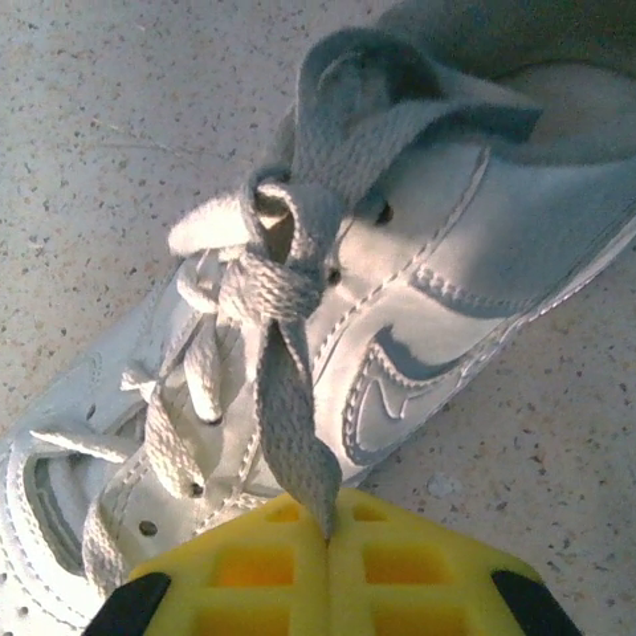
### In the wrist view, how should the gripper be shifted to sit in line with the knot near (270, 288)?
left: 0.9 cm / up: 4.4 cm

